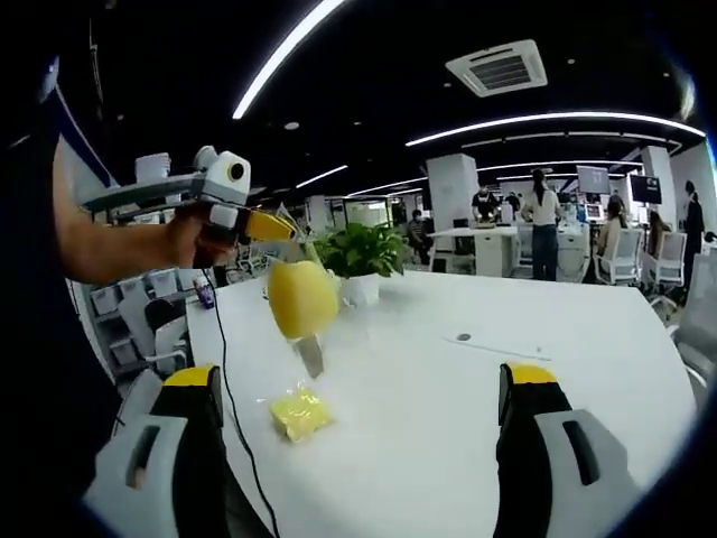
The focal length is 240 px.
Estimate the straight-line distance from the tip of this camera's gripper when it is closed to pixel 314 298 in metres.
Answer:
0.096

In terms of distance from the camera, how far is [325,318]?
21.1cm

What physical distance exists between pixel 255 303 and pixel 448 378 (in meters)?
1.031

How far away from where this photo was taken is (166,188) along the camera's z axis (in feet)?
5.600

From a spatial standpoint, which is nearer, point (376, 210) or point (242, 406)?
point (242, 406)

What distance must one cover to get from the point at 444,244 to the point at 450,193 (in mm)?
1233

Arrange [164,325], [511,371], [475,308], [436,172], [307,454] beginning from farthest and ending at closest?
[436,172]
[164,325]
[475,308]
[307,454]
[511,371]

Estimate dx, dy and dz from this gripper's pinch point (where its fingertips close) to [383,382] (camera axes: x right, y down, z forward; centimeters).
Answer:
(3.9, 19.3, 32.9)

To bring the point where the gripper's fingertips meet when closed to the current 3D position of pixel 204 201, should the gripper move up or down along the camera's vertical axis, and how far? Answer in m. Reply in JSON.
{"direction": "up", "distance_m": 0.132}

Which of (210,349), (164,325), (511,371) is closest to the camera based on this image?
(511,371)

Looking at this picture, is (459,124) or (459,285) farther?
(459,124)

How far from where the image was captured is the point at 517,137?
353.7 centimetres

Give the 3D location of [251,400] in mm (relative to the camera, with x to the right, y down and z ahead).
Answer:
(-231, 288, 404)

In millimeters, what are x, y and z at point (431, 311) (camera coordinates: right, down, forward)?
(260, 165, 818)

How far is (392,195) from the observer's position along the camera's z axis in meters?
5.812

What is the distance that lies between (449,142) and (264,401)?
5.288m

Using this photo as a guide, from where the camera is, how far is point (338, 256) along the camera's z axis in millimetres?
854

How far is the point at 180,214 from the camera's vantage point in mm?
230

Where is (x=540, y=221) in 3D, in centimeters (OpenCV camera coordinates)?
(193.2, -47.4, 195.9)

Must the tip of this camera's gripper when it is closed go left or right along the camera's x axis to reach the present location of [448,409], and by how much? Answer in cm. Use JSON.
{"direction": "right", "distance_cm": 14.6}

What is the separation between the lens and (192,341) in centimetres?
69.2

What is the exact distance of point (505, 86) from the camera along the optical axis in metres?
1.599

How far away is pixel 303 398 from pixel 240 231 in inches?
12.41

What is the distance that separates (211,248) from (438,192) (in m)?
5.535

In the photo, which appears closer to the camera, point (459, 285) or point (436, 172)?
point (459, 285)

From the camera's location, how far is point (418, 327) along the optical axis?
0.705 meters

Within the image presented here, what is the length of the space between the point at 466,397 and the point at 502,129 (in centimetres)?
486.8
